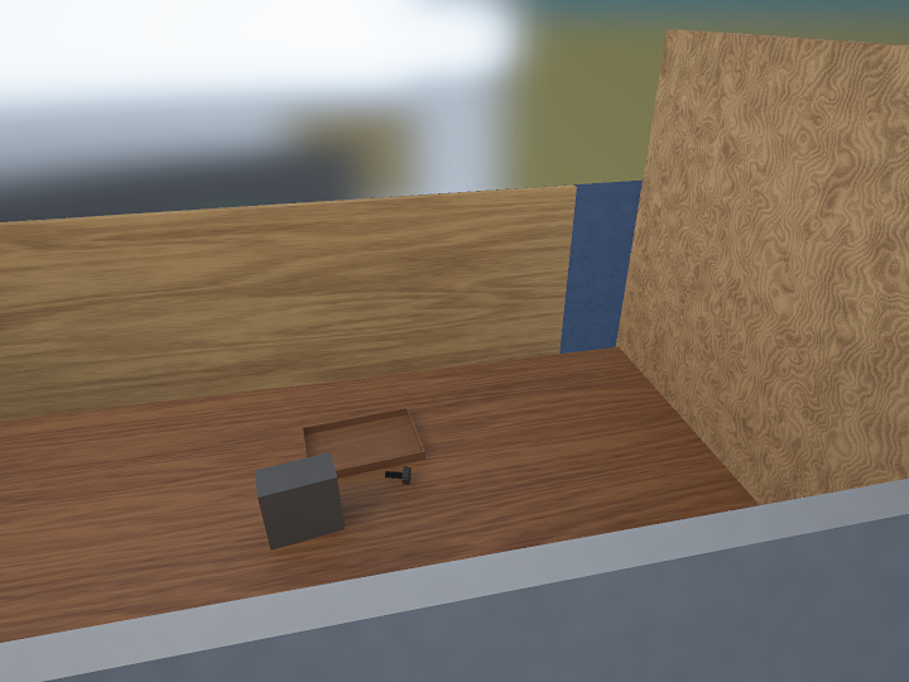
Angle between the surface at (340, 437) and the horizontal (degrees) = 0 deg
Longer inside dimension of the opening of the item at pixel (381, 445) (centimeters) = 16 cm
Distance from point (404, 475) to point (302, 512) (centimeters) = 15 cm
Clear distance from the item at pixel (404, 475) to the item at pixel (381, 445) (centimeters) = 2 cm
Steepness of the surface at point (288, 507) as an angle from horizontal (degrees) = 90 deg
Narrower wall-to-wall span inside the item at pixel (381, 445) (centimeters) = 11 cm
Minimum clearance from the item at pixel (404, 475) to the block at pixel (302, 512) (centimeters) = 7 cm
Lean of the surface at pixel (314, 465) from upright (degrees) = 90 deg
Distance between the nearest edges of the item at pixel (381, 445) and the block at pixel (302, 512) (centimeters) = 5 cm
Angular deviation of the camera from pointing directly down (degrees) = 59 deg
